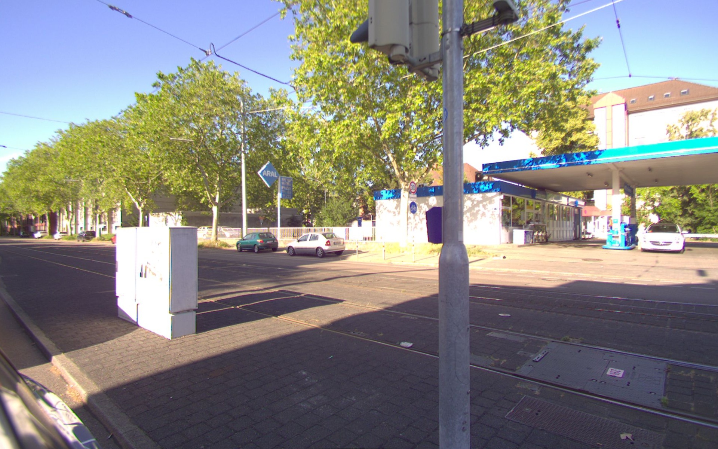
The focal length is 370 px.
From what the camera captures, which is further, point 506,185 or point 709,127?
point 709,127

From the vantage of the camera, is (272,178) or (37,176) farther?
(37,176)

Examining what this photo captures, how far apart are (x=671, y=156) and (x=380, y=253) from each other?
14921 millimetres

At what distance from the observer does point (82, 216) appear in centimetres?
7769

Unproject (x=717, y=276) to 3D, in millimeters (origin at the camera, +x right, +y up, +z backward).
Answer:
(10864, -1541, -11133)

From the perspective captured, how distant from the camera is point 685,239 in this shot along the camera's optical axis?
59.8ft

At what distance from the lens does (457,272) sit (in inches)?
502

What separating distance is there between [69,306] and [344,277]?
6.29 metres

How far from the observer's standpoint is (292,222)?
55.2 m

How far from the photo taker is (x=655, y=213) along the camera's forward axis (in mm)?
40376

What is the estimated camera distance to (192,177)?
34287mm

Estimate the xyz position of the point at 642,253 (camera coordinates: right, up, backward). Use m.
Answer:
(14.41, -1.45, -18.61)

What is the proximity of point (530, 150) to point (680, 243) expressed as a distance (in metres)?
46.1

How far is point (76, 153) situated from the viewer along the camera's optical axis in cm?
4244

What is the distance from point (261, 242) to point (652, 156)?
878 inches

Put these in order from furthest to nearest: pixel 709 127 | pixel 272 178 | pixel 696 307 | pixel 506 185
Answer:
pixel 709 127
pixel 272 178
pixel 506 185
pixel 696 307

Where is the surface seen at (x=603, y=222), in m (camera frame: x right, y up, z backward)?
(32.04, 0.10, -47.89)

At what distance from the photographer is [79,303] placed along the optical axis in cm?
721

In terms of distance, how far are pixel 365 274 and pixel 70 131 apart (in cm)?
5648

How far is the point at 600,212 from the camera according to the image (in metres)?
47.8

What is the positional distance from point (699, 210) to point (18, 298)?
50.2 m

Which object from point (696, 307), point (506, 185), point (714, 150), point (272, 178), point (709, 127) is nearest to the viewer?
point (696, 307)

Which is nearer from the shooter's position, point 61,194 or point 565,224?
point 565,224
